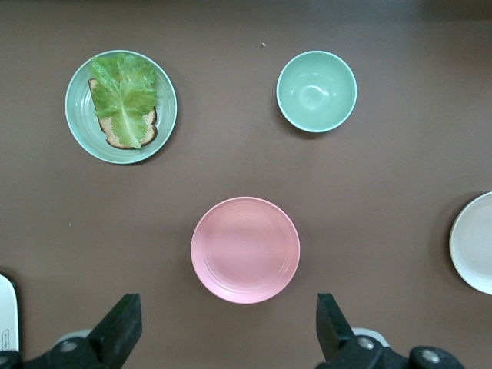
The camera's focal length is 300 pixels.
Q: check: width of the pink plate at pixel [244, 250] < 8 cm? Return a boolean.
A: false
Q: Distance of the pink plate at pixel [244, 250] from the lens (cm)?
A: ~56 cm
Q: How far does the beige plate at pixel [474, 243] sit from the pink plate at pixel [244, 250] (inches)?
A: ~17 in
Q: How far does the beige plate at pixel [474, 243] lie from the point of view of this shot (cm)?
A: ~54 cm
